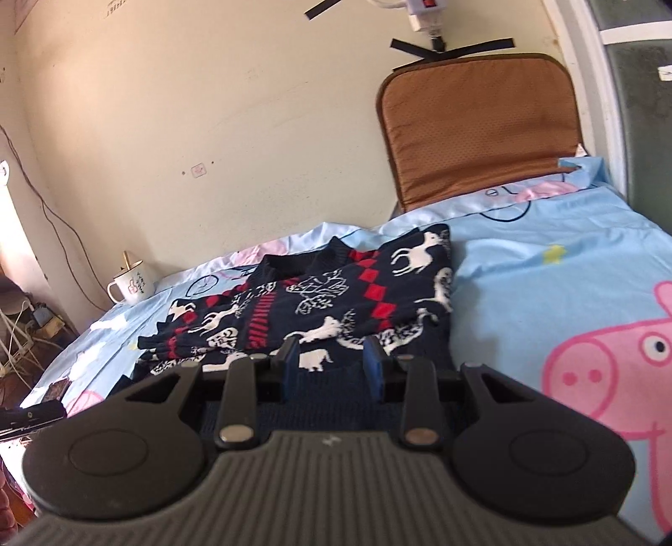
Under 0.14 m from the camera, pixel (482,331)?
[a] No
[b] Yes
[a] No
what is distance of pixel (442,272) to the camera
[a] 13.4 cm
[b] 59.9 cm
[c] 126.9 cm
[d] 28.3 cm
[d] 28.3 cm
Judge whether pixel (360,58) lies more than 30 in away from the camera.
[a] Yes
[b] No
[b] No
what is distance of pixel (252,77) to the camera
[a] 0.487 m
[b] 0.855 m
[a] 0.487 m
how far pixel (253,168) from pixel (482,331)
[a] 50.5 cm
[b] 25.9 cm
[a] 50.5 cm
